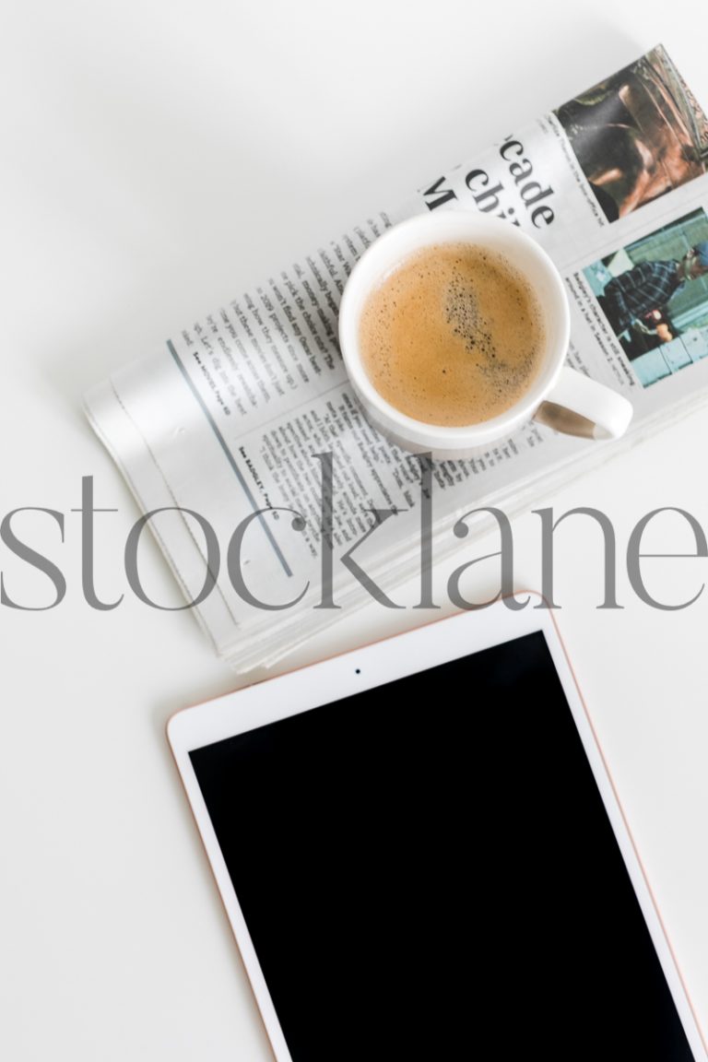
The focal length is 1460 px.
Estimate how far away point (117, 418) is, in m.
0.627
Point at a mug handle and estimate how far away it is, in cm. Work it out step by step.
Position in the image: (584, 407)
Edges: (546, 398), (631, 418)
Span in pixels = sqrt((631 - 546)^2 + (418 - 398)^2) = 87 px
Actual span: about 3.4 cm
Depth = focal length * actual span / span in pixels = 1460 * 3.4 / 87 = 57.1 cm
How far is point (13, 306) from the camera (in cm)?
63.9
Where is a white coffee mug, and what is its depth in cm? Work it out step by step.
Position in the image: (552, 377)
Edges: (363, 253), (618, 437)
Span in pixels = sqrt((618 - 363)^2 + (437 - 253)^2) = 314 px
Actual span: about 12.4 cm
Depth = focal length * actual span / span in pixels = 1460 * 12.4 / 314 = 57.7 cm
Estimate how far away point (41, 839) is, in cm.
63.9
